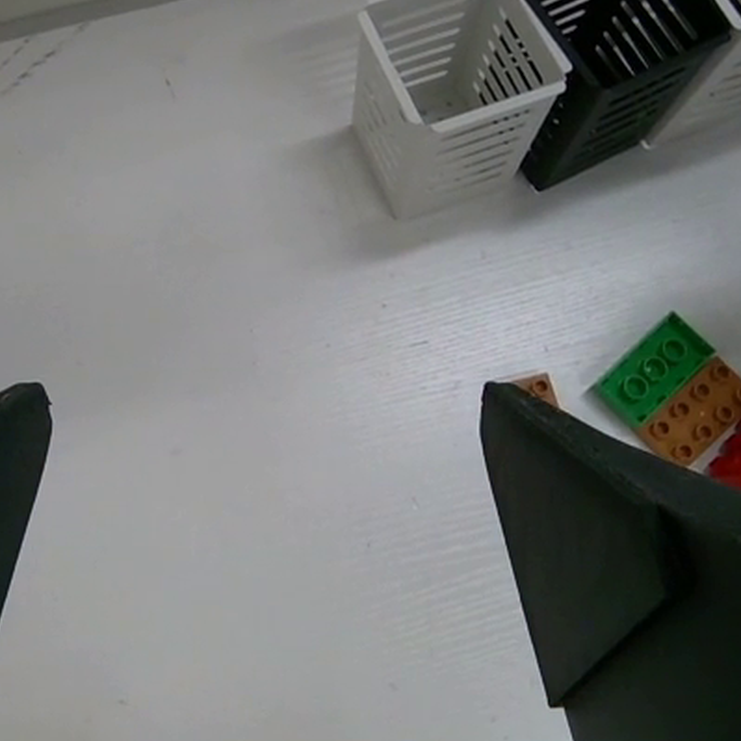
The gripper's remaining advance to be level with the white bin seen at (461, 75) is 31.7 centimetres.
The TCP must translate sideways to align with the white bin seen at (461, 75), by 11.4 centimetres right.
